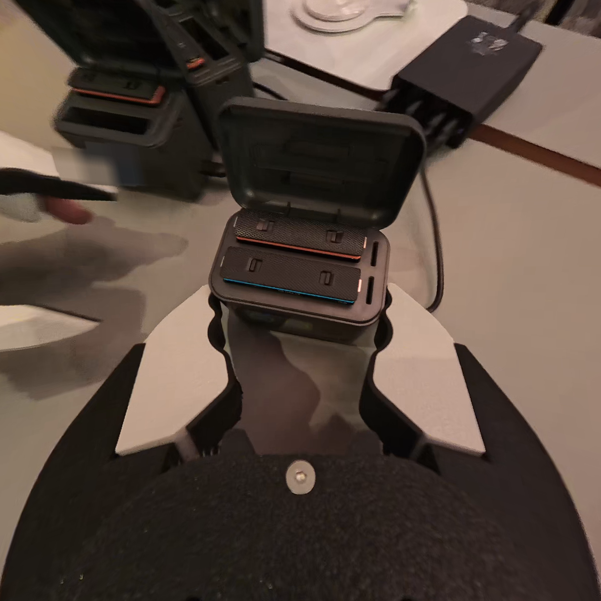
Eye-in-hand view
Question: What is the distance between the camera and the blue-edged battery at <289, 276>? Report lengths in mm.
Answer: 103 millimeters, roughly.

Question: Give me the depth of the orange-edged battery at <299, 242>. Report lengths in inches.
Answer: It's roughly 4.2 inches from the lens.

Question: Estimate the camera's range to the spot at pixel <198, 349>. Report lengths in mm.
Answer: 84 millimeters or so.

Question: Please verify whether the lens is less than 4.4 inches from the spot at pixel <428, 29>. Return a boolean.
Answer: false

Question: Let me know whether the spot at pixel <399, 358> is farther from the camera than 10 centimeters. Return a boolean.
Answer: false

